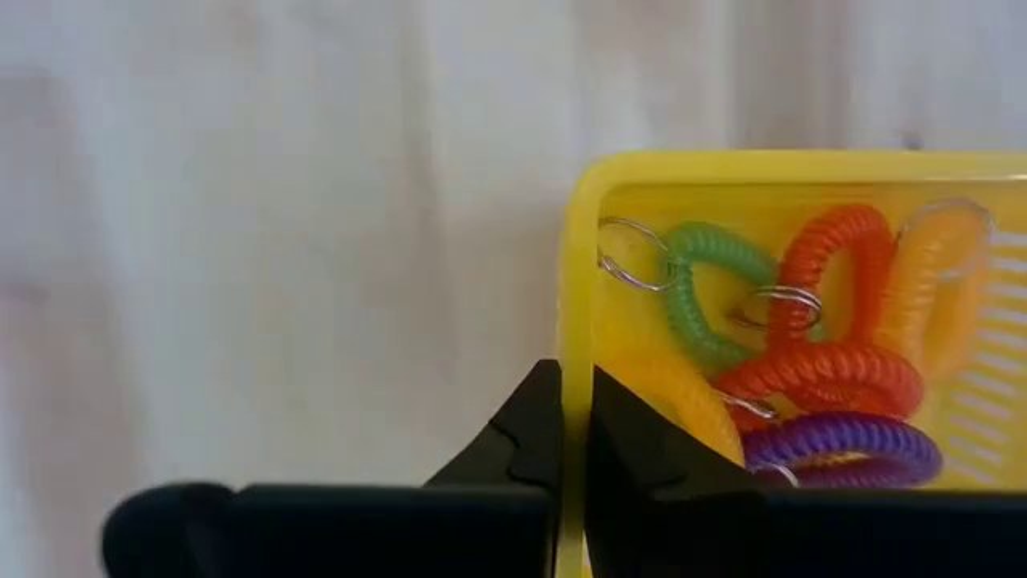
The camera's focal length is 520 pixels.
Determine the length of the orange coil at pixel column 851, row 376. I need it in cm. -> 4.6 centimetres
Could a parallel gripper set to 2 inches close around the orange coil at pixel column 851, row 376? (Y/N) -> Y
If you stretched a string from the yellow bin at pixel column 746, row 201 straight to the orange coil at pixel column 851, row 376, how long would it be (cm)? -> 4.9 centimetres
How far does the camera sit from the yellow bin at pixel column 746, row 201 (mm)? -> 128 millimetres
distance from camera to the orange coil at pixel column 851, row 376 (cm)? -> 12.4 centimetres
